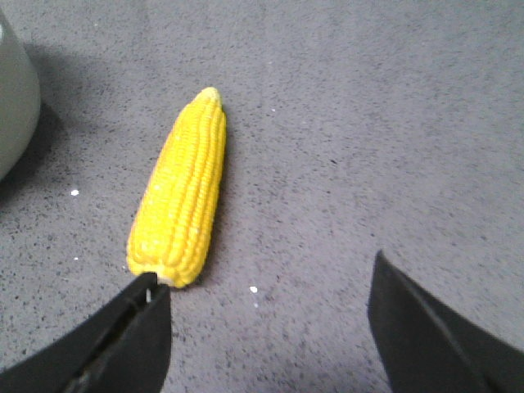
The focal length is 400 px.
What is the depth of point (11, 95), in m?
0.29
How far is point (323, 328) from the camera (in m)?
0.26
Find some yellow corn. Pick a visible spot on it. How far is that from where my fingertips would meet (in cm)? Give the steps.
Where the fingertips would meet: pixel (269, 297), depth ≈ 11.7 cm
Yellow corn: pixel (168, 243), depth ≈ 24.5 cm
Ahead = object depth - fingertip depth = 24.5 - 11.7 = 12.8 cm
Right of the fingertips ≈ -5.8 cm
Down from the fingertips ≈ 0.2 cm
Straight-line distance = √(ahead² + right² + down²) = √(12.8² + (-5.8)² + 0.2²) = 14.1 cm
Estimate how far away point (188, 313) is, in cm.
26.4
